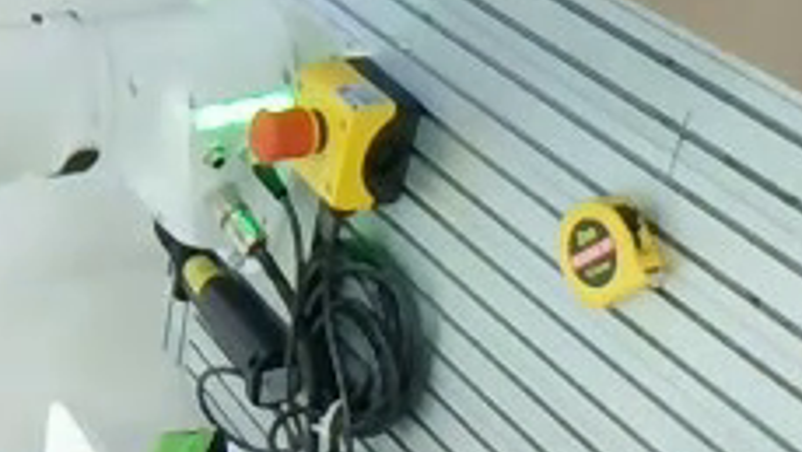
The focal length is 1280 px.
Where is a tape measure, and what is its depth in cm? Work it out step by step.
Position in the image: (607, 243)
Opposite edges: (584, 200), (633, 297)
Apparent span = √((633 − 584)² + (297 − 200)²) = 109 px
Physical span ≈ 6.1 cm
Distance from the camera = focal length × physical span / apparent span = 1280 × 6.1 / 109 = 71.6 cm
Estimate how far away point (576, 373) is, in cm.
75.9
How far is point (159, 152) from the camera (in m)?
0.890
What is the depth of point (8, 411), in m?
2.178
